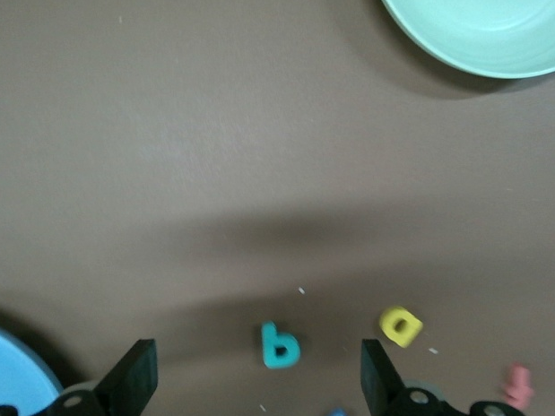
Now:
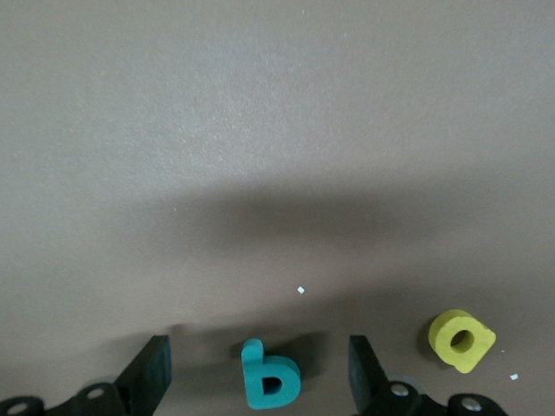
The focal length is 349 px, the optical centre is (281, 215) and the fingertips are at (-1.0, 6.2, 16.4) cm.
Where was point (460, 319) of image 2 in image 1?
[399, 311]
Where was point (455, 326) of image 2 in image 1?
[395, 316]
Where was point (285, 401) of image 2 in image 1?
[289, 363]
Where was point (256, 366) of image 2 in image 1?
[271, 338]
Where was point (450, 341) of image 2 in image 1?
[393, 325]
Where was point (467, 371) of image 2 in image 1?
[405, 346]
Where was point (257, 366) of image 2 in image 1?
[271, 338]
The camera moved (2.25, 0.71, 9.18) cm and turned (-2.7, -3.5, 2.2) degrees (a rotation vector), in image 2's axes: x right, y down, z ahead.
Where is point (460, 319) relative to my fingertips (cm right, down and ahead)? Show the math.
Same point in image 1: (399, 311)
Lens distortion: small
Without the rotation = (399, 311) rotated by (2.7, 3.5, -2.2) degrees = (425, 290)
Disparity in x = 425 - 460 = -35 px
Pixels from centre = 425 - 281 = 144 px
Depth = (focal length × move right - pixels from centre × move ahead) / disparity = (349 × 2.25 - 144 × 9.18) / (-35) = (785.25 - 1321.92) / (-35) = -536.67 / (-35) = 15.3 cm
Right of the camera = (x - centre x) × depth / focal length = (460 - 281) × 15.3 / 349 = 7.8 cm
Down from the camera = (y - centre y) × depth / focal length = (319 - 215) × 15.3 / 349 = 4.6 cm
Offset = (right, down, depth) - fingertips = (7.8, 4.6, 15.3) - (-1.0, 6.2, 16.4) = (8.8, -1.6, -1.1) cm
Between the fingers? no
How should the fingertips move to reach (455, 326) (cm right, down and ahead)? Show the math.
Same point in image 1: (395, 316)
Lens distortion: small
Without the rotation = (395, 316) rotated by (2.7, 3.5, -2.2) degrees = (421, 296)
Disparity in x = 421 - 455 = -34 px
Pixels from centre = 421 - 281 = 140 px
Depth = (focal length × move right - pixels from centre × move ahead) / disparity = (349 × 2.25 - 140 × 9.18) / (-34) = (785.25 - 1285.2) / (-34) = -499.95 / (-34) = 14.7 cm
Right of the camera = (x - centre x) × depth / focal length = (455 - 281) × 14.7 / 349 = 7.3 cm
Down from the camera = (y - centre y) × depth / focal length = (326 - 215) × 14.7 / 349 = 4.7 cm
Offset = (right, down, depth) - fingertips = (7.3, 4.7, 14.7) - (-1.0, 6.2, 16.4) = (8.3, -1.5, -1.7) cm
Between the fingers? no
